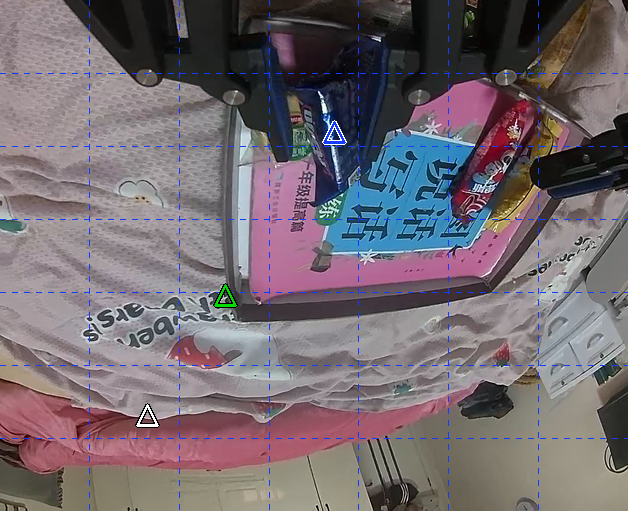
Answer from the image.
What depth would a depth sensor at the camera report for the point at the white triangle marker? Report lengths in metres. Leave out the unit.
0.390
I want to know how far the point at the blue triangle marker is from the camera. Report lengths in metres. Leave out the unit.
0.110
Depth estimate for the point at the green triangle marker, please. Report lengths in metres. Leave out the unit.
0.258
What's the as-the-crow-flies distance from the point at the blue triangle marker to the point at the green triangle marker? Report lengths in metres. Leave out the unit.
0.193
